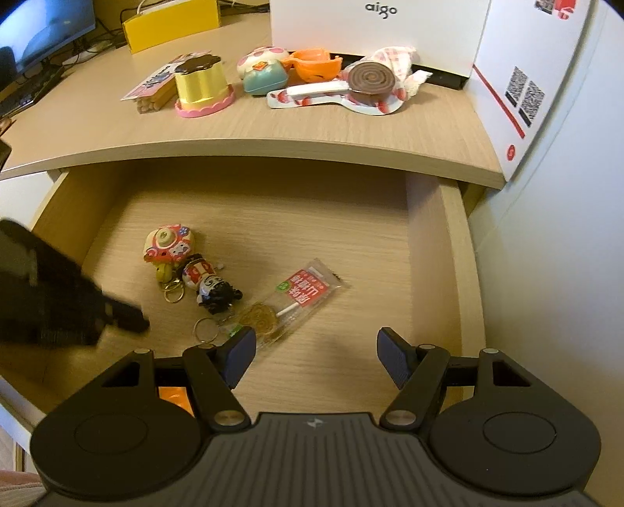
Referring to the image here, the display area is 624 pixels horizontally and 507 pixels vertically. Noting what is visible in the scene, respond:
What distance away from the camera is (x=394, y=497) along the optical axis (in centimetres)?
3.4

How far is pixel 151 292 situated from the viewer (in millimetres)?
270

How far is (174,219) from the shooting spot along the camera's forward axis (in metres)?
0.31

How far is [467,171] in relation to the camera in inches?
7.94

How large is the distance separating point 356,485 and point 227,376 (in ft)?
0.21

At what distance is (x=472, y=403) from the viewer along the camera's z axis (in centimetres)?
5.7

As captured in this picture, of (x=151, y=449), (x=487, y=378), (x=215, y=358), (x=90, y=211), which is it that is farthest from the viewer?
(x=90, y=211)

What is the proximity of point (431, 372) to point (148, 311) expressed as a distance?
278mm

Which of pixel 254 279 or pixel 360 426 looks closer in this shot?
pixel 360 426

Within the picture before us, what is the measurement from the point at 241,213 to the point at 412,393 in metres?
0.28

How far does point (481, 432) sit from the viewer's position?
45 millimetres

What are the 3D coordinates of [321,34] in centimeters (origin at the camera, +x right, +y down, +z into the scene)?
(0.3, -22.6, 21.3)

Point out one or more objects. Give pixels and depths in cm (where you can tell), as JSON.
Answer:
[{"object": "teal case", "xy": [265, 78]}, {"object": "white wall", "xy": [553, 273]}, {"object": "small figure keychain", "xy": [206, 284]}, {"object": "brown swirl lollipop", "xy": [371, 78]}, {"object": "orange bowl", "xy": [316, 66], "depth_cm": 21.4}, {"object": "wrapped lollipop packet", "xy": [296, 300]}]

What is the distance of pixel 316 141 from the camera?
0.20 metres

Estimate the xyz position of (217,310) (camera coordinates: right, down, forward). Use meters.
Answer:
(-0.090, 0.038, 0.249)

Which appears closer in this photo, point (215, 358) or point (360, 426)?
point (360, 426)

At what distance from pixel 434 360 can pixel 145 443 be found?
0.271 feet

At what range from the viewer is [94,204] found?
298mm
